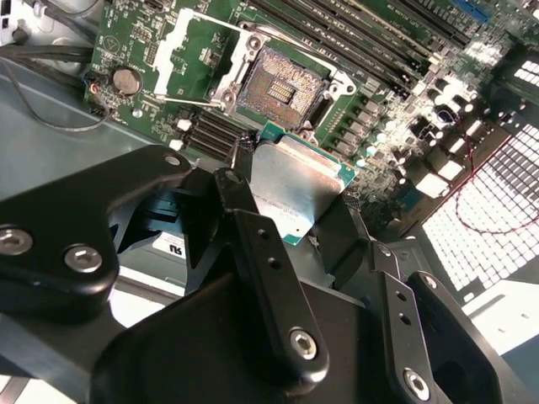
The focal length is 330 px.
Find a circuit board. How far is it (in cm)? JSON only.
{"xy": [371, 77], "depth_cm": 26.0}
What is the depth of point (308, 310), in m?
0.071
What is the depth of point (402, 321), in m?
0.085
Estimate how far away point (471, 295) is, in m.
0.225
